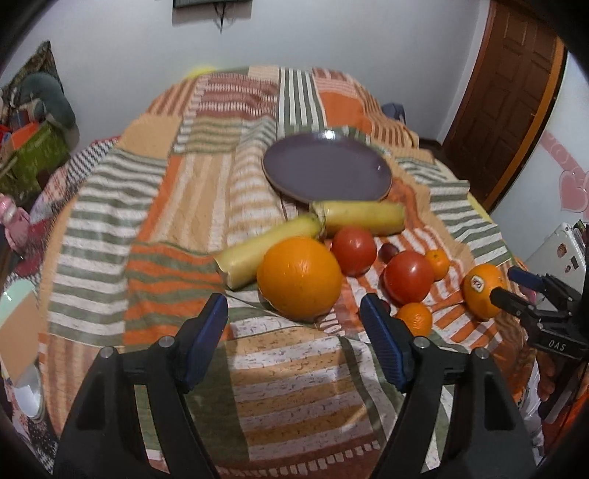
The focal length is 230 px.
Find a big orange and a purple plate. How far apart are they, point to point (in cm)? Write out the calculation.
Big orange: pixel (299, 275), depth ≈ 15.0 cm
Purple plate: pixel (320, 165), depth ≈ 33.1 cm
Gap in the image plane ≈ 13.9 cm
Depth gap = 33.1 − 15.0 = 18.1 cm
Straight-line distance = √(gap in the image plane² + depth gap²) = √(13.9² + 18.1²) = 22.8 cm
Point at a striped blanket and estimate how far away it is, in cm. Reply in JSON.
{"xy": [289, 398], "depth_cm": 12.4}
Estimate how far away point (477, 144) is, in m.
1.38
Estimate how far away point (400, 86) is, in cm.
128.7
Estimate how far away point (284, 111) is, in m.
0.44
